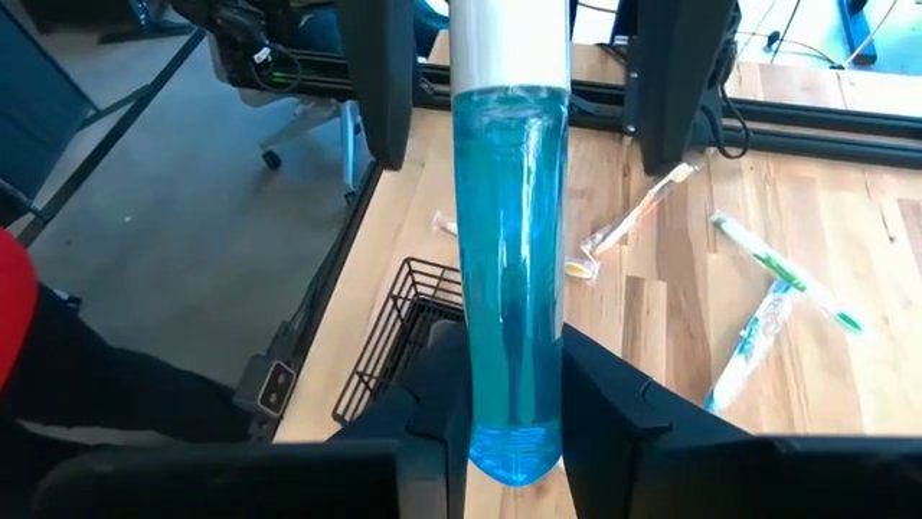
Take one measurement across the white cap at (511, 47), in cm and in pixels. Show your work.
Actual span ≈ 2.1 cm
Edge pixels: (451, 47), (569, 47)
Span in the image = 569 - 451 = 118 px
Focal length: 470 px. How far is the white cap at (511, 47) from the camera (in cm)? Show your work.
Distance = focal length · actual span / span in the image = 470 · 2.1 / 118 = 8.4 cm
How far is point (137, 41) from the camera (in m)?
2.252
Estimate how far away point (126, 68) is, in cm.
214.9
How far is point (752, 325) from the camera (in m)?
0.477
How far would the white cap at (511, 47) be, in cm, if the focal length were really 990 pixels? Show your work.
Distance = focal length · actual span / span in the image = 990 · 2.1 / 118 = 17.6 cm
